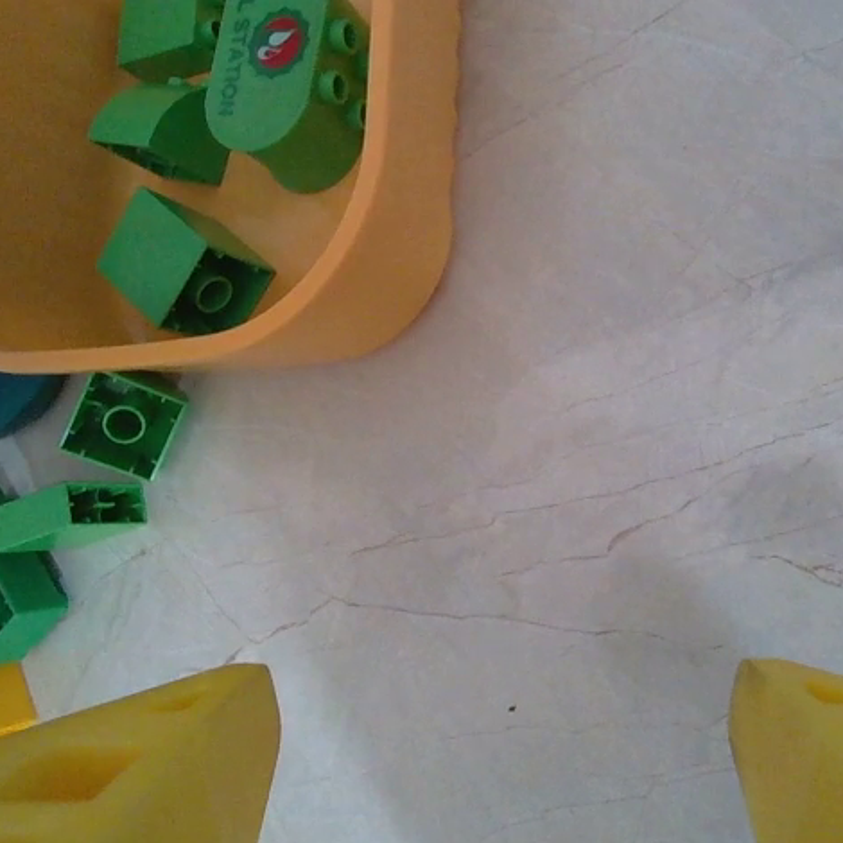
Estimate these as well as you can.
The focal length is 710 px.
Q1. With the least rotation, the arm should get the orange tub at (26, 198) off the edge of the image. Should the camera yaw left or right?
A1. right

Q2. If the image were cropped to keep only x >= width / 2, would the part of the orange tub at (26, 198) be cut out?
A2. yes

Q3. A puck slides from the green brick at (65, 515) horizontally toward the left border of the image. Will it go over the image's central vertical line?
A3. no

